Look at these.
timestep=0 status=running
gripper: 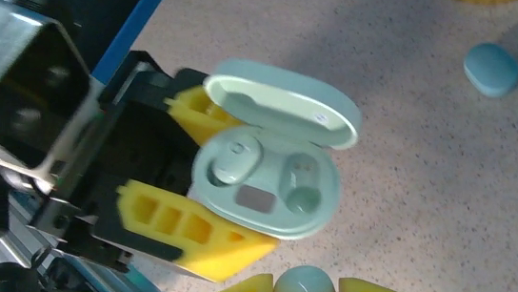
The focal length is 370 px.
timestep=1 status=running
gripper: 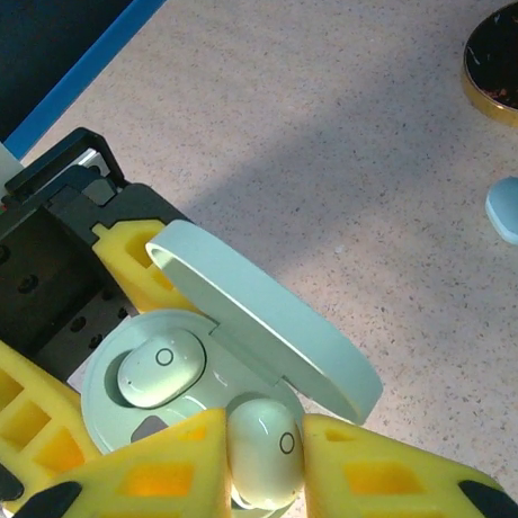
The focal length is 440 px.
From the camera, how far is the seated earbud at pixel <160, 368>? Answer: The camera is 10.4cm from the seated earbud at pixel <160, 368>.
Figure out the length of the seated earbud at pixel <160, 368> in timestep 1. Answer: Looks like 2.2cm.
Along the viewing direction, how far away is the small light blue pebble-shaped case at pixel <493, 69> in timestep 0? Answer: 37.5cm from the camera.
